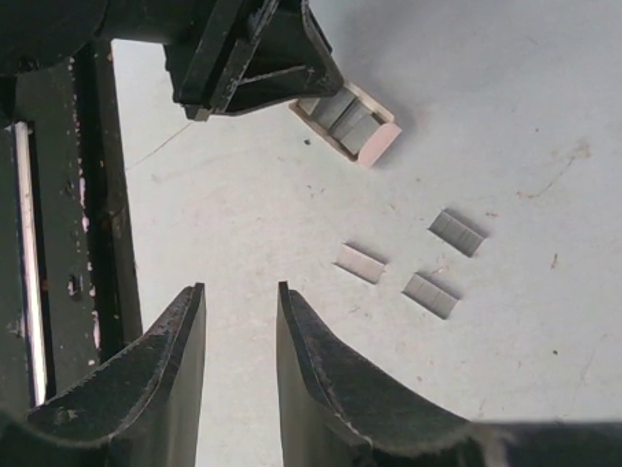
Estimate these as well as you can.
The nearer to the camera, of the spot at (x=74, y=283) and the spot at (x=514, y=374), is the spot at (x=514, y=374).
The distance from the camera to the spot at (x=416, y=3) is 344 millimetres.
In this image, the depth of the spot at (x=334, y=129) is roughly 343 millimetres.
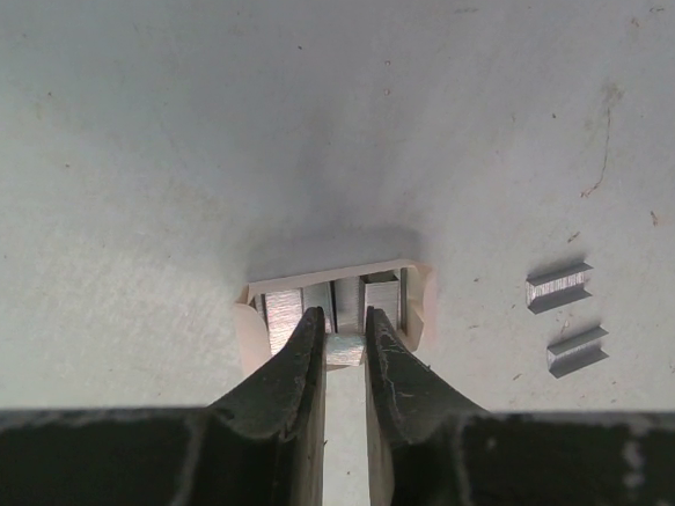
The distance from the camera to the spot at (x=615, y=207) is 188 millimetres.
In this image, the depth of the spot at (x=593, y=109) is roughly 172 millimetres.
